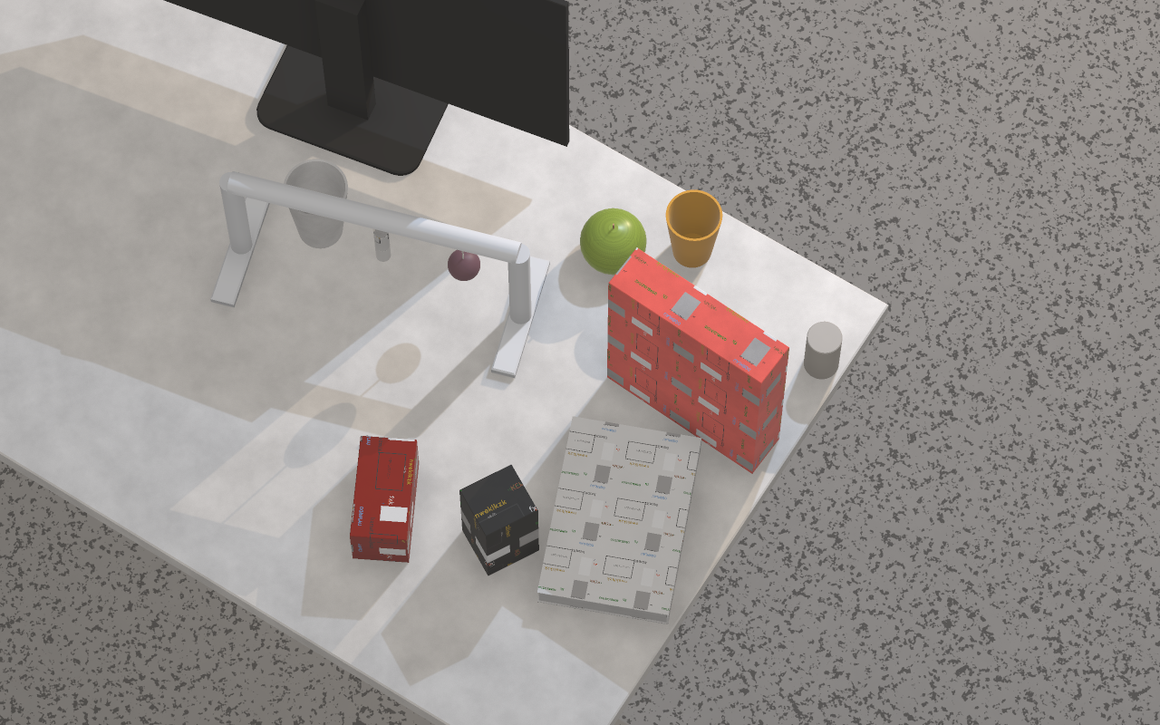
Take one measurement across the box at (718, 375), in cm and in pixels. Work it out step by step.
Actual span ≈ 25.0 cm
Edge pixels: (608, 302), (780, 417)
Span in pixels = sqrt((780 - 608)^2 + (417 - 302)^2) = 207 px
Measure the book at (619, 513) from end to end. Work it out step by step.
Actual span ≈ 23.5 cm
Edge pixels: (601, 612), (636, 427)
Span in pixels = sqrt((636 - 601)^2 + (612 - 427)^2) = 188 px
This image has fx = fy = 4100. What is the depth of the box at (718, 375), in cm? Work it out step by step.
Distance from the camera = focal length * actual span / span in pixels = 4100 * 25.0 / 207 = 495.2 cm
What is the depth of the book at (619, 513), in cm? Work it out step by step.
Distance from the camera = focal length * actual span / span in pixels = 4100 * 23.5 / 188 = 512.5 cm
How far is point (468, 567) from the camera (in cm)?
489.1
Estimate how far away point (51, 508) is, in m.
5.687
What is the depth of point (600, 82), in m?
5.959
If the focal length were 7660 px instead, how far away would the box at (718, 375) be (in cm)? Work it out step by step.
Distance from the camera = focal length * actual span / span in pixels = 7660 * 25.0 / 207 = 925.1 cm
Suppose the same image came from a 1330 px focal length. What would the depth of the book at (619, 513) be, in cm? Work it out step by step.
Distance from the camera = focal length * actual span / span in pixels = 1330 * 23.5 / 188 = 166.2 cm
